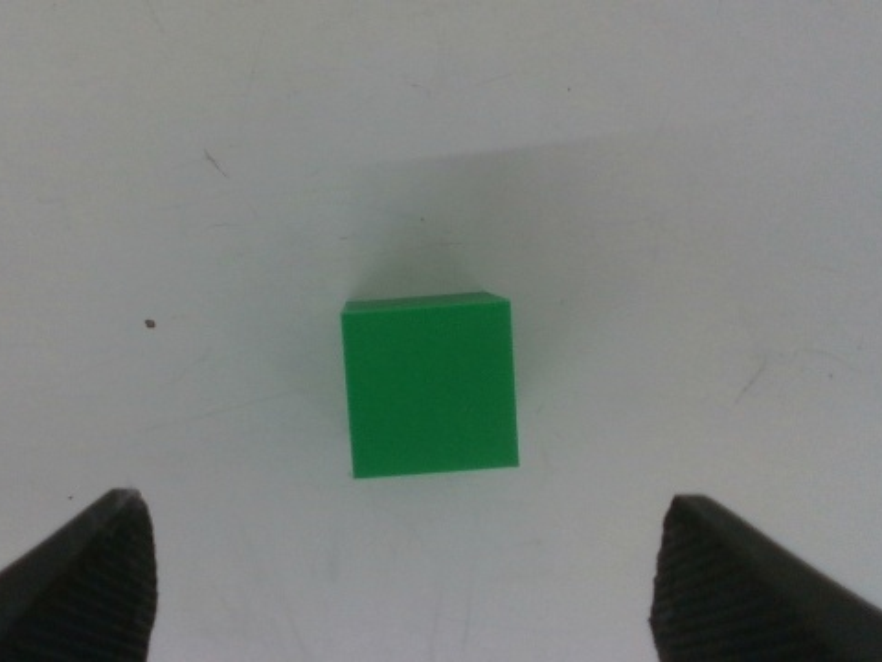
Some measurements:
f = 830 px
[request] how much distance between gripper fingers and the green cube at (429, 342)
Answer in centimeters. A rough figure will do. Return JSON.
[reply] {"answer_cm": 13}
